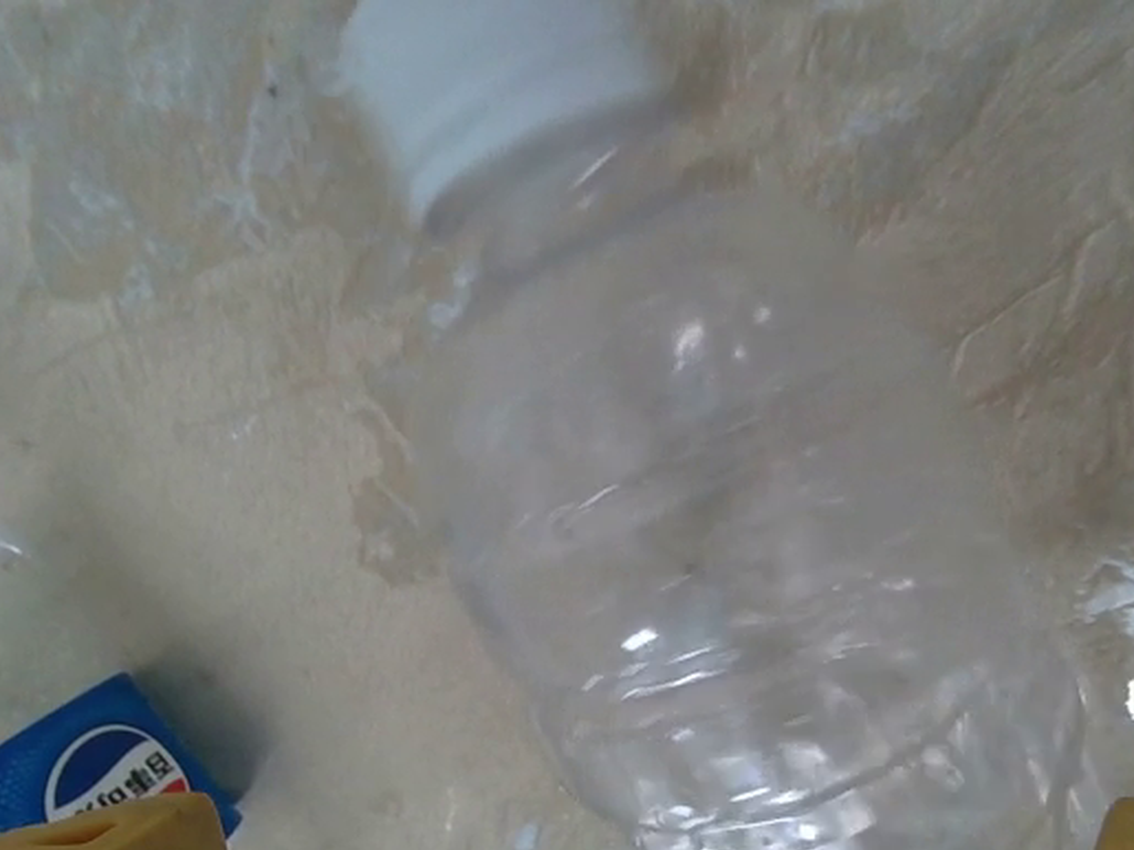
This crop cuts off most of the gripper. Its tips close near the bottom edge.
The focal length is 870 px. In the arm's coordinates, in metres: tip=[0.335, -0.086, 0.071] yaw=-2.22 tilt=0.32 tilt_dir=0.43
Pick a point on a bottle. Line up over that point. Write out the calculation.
Bottle: pixel (736, 562)
Spot straight below the gripper: (755, 621)
Offset right in the picture ~ -0.003 m
Offset up in the picture ~ 0.011 m
Picture right, in the arm's axes = (cos(yaw), sin(yaw)) = (cos(-2.22), sin(-2.22)) = (-0.605, -0.797)
Picture up, in the arm's axes = (-sin(yaw), cos(yaw)) = (0.797, -0.605)
Move = offset right * picture right + offset up * picture up = -0.003 * (-0.605, -0.797) + 0.011 * (0.797, -0.605) = (0.011, -0.004) m
Goal = tip + move = (0.335, -0.086) + (0.011, -0.004) = (0.346, -0.090) m
Distance to move = sqrt(0.011**2 + (-0.004)**2) = 0.012 m
Lined up before the move (within 0.02 m)? 0.012 < 0.02, so yes
